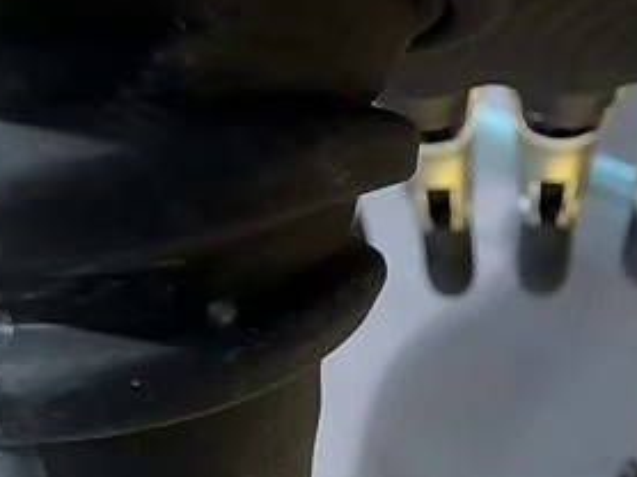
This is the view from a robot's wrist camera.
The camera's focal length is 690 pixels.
In camera coordinates, the spot at pixel 434,8 has a depth of 6.8 cm.
The spot at pixel 200,333 appears at a camera distance of 6.4 cm.
The spot at pixel 413,69 has a depth from the camera of 8.9 cm.
The spot at pixel 409,138 has a depth from the camera of 7.8 cm.
